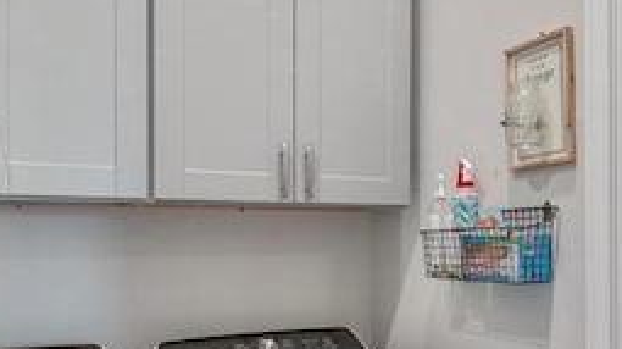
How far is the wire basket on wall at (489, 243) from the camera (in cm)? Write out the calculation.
Edges: (421, 243), (555, 243)
Physical size ≈ 32.7 cm
Apparent size = 555 − 421 = 134 px
Focal length ≈ 660 px
Distance = focal length × physical size ÷ apparent size = 660 × 32.7 ÷ 134 = 161.1 cm
